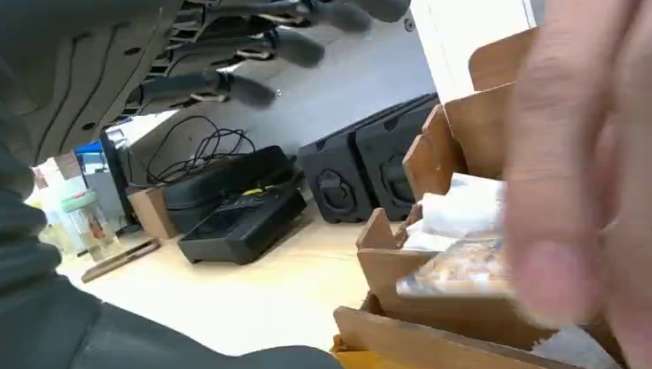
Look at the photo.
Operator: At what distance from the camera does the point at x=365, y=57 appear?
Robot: 0.563 m
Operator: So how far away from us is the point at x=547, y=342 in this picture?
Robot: 0.094 m
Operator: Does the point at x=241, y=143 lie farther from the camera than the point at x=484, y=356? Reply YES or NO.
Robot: YES
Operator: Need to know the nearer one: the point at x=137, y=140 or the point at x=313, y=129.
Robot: The point at x=313, y=129
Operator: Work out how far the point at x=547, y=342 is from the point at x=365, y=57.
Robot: 0.520 m
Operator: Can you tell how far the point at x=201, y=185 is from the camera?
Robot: 0.614 m
